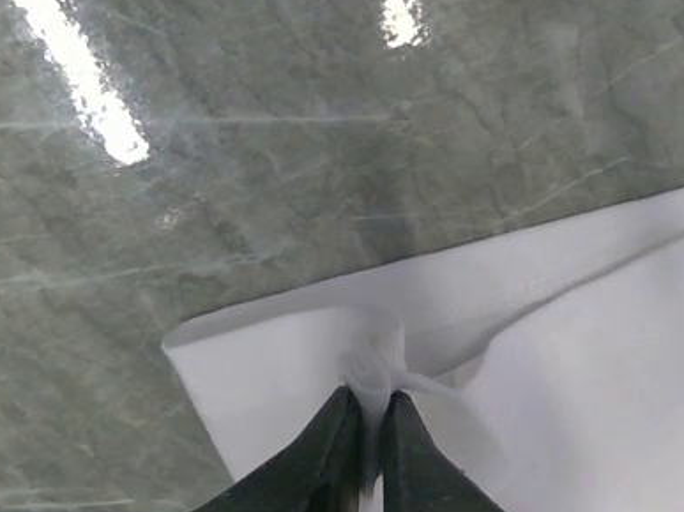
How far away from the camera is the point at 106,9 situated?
0.157 meters

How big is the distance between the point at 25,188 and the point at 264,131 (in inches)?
2.25

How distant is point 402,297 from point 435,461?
0.084 meters

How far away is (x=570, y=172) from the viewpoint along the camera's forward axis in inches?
6.76

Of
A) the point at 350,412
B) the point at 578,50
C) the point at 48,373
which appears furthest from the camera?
the point at 48,373

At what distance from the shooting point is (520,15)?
16.0 centimetres

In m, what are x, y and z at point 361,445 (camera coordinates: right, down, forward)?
(0.003, 0.030, 0.106)

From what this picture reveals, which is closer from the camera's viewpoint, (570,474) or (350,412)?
(350,412)

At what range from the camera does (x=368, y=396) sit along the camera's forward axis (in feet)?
0.453

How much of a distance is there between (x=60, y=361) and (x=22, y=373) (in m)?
0.011

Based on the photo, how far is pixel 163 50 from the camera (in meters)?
0.160

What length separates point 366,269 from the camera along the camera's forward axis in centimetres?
17.8

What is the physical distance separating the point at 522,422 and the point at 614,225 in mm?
61

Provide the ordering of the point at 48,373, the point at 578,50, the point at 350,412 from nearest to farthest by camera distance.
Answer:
the point at 350,412 < the point at 578,50 < the point at 48,373

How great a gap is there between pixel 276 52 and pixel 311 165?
0.086 feet

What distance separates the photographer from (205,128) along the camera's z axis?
0.166 m

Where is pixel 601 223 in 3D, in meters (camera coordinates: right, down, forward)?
(0.068, -0.009, 0.176)

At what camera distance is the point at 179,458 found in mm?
195

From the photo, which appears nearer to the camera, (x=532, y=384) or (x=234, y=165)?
(x=234, y=165)

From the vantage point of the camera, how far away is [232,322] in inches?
7.15

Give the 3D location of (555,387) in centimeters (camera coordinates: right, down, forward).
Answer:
(6.1, 3.7, 18.9)

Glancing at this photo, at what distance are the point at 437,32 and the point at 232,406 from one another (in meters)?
0.109

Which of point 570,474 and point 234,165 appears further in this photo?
point 570,474
